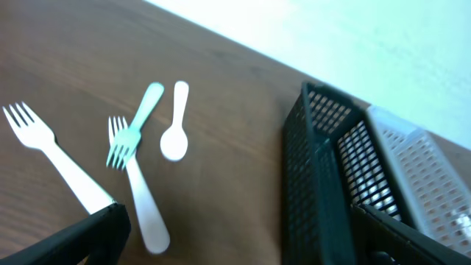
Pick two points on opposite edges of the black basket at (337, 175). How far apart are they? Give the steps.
Physical size: about 13.6 cm
Edge pixels: (284, 173), (390, 172)
Apparent size = sqrt((390 - 284)^2 + (173 - 172)^2) = 106 px
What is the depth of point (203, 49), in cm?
49.8
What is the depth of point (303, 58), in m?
0.600
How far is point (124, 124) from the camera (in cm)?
29.5
